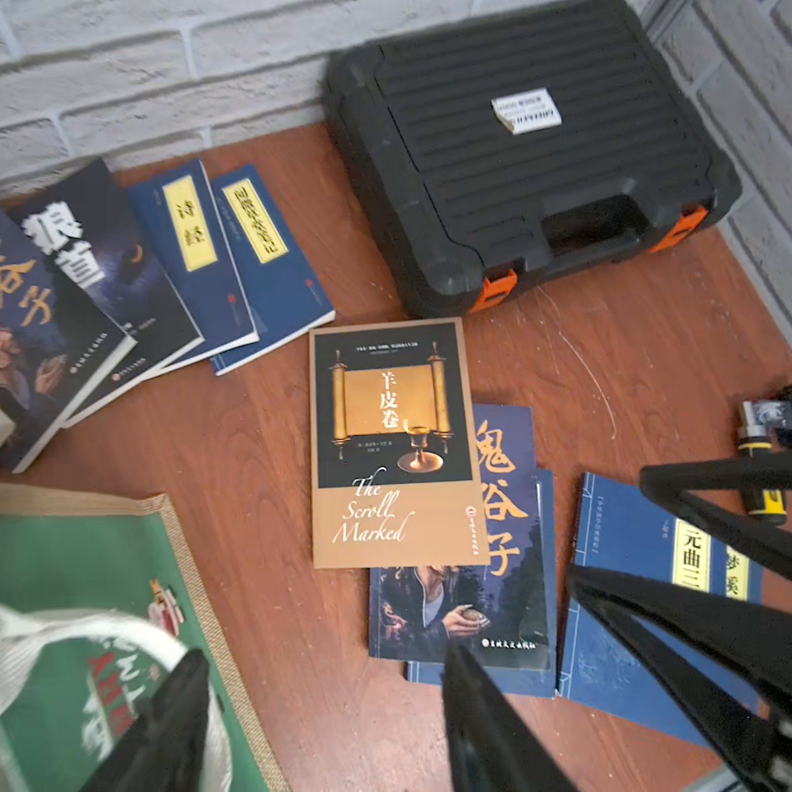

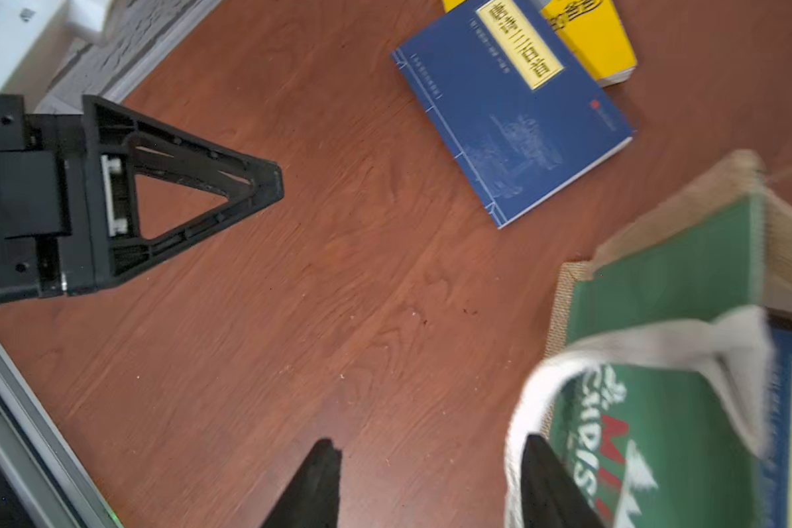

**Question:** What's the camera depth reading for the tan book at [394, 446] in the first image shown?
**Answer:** Approx. 15.8 inches.

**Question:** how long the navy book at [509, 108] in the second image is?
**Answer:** Approx. 7.2 inches.

